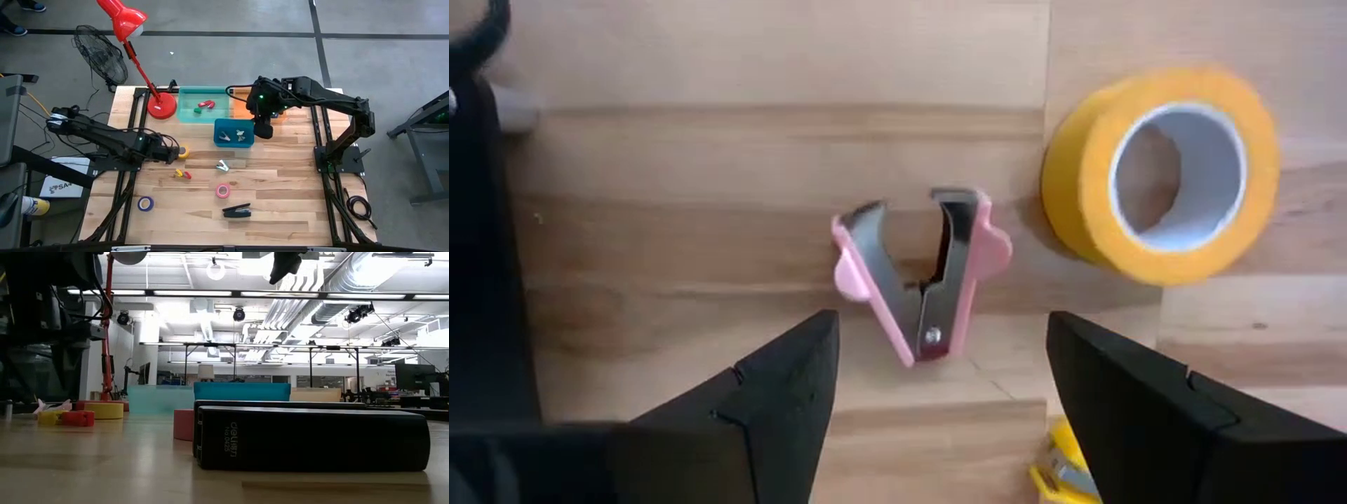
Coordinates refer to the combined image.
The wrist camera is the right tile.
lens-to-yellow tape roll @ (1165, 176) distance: 15.7 cm.
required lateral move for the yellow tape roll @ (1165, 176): Right.
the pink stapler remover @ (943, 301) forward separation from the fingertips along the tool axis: 2.8 cm.
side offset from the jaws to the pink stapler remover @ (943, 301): Right by 0.3 cm.
